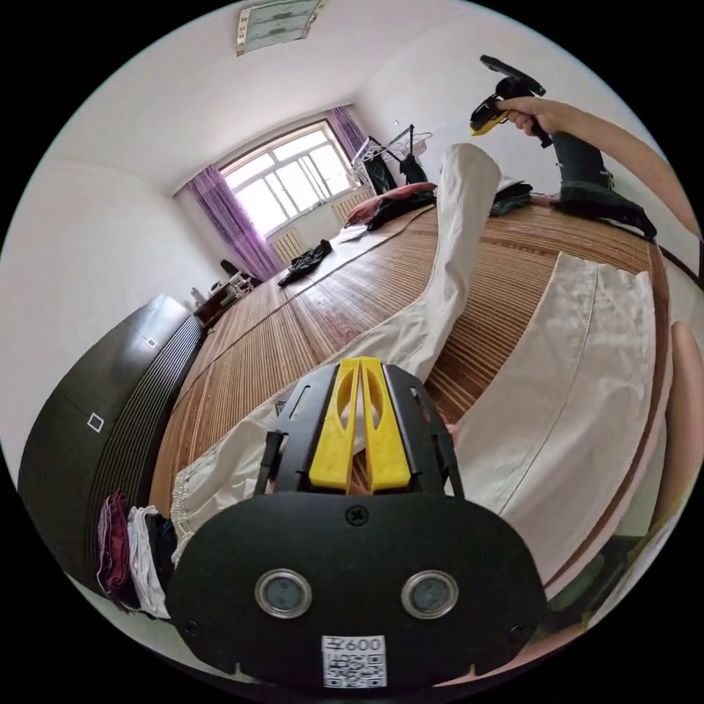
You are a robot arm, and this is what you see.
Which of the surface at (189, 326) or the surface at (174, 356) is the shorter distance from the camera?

The surface at (174, 356).

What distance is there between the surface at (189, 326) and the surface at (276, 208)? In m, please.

3.53 meters.

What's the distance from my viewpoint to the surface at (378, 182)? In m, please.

2.74 meters.

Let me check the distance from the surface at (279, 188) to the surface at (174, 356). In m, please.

4.29 meters.

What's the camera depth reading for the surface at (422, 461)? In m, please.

0.07 meters.

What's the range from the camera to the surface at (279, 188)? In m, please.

3.50 meters.

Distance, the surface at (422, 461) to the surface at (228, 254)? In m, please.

5.28 meters.

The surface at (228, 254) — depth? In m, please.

3.79 meters.

